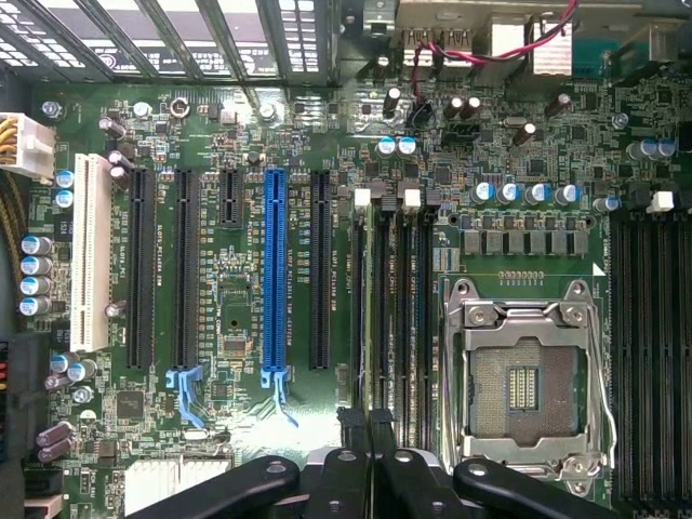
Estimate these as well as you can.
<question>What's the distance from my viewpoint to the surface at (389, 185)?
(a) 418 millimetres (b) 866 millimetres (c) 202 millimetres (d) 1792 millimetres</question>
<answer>c</answer>
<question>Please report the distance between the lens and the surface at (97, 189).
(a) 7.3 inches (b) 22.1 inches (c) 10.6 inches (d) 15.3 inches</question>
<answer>a</answer>
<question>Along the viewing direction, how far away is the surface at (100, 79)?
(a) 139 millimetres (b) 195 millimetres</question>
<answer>b</answer>
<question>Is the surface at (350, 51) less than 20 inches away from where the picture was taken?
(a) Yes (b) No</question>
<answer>a</answer>
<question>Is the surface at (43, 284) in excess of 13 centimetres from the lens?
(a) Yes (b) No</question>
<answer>a</answer>
